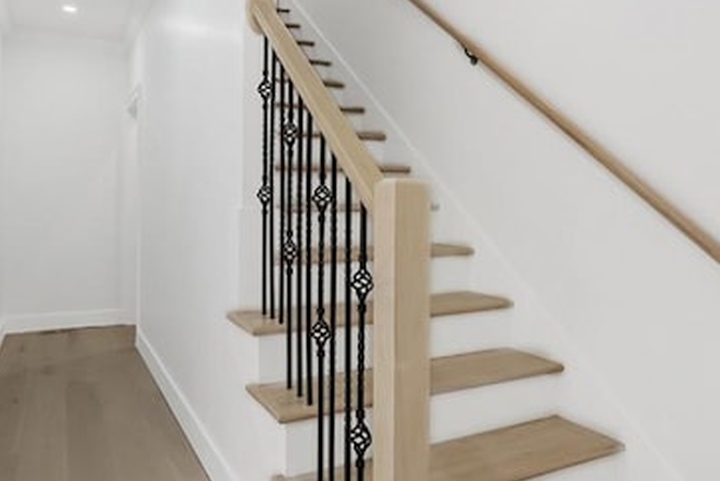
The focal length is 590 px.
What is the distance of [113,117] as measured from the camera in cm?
562

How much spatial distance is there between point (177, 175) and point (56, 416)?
148 cm

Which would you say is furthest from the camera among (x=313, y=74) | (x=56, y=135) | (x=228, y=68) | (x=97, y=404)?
(x=56, y=135)

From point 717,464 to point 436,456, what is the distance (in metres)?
0.79

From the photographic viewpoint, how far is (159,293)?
12.5 feet

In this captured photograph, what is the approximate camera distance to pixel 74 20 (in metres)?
4.99

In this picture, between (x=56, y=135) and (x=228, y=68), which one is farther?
(x=56, y=135)

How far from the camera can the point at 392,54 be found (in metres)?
3.08

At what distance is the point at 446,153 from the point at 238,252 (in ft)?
3.72

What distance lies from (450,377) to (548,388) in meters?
0.41

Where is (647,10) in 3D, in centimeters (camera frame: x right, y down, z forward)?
(91, -73, 184)

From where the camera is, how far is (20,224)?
17.3ft

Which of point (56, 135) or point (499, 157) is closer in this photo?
point (499, 157)

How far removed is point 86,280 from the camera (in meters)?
5.55

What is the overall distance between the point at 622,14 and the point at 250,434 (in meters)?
1.87

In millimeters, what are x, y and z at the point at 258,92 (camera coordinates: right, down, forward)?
(-375, -546, 2104)

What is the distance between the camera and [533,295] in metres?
2.32

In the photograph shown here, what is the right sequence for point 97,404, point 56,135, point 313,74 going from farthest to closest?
point 56,135 → point 97,404 → point 313,74

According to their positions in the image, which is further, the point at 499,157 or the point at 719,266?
the point at 499,157

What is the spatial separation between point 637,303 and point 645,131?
1.82 feet

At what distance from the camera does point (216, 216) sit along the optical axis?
2.45 meters

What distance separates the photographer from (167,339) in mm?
3560

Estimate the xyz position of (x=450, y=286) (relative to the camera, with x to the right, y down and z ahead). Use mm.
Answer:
(385, 192, 2565)
